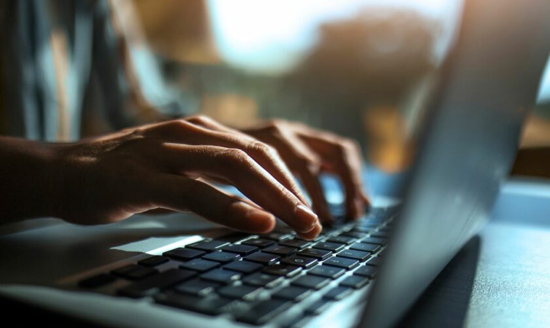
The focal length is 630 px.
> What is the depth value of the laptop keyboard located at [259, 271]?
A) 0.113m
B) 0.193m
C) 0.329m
C) 0.329m
